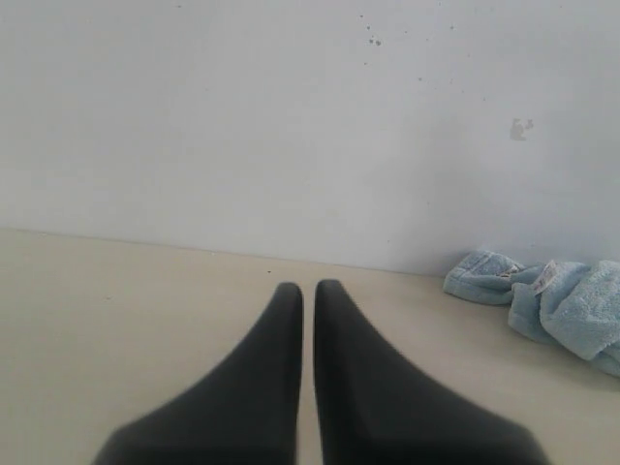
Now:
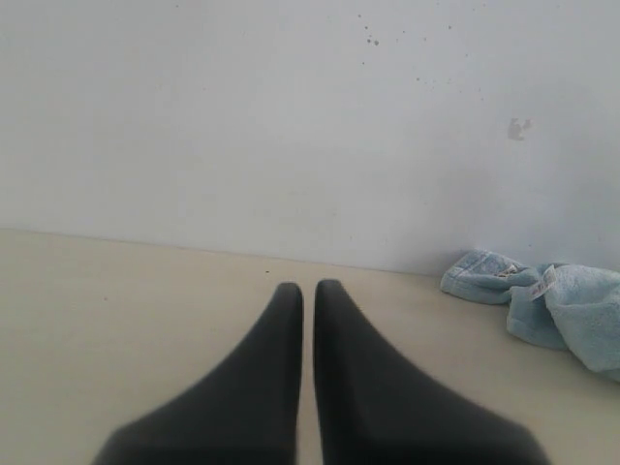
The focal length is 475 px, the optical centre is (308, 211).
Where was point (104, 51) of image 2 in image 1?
[106, 52]
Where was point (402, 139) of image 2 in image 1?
[404, 139]
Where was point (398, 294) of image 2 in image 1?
[400, 294]
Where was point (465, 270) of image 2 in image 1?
[468, 271]
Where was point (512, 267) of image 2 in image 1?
[514, 268]
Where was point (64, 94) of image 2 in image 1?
[66, 95]
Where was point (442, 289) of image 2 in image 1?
[445, 290]
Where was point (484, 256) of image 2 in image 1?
[487, 256]
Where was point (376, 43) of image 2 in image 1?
[378, 43]
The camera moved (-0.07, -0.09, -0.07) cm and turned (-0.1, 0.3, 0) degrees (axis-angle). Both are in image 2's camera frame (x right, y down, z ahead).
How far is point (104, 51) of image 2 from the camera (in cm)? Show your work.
Match in image 1: (106, 52)
Lens distortion: small
Corrected for the turn = (106, 52) rotated by (0.1, -0.3, 0) degrees = (103, 51)
Parallax in x = 103 − 104 = -1 px, too small to triangulate
Estimated depth ≈ 62.8 cm
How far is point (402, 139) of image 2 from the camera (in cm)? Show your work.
Match in image 1: (404, 139)
Lens distortion: small
Corrected for the turn = (404, 139) rotated by (0.1, -0.3, 0) degrees = (401, 138)
Parallax in x = 401 − 402 = -1 px, too small to triangulate
Estimated depth ≈ 67.1 cm
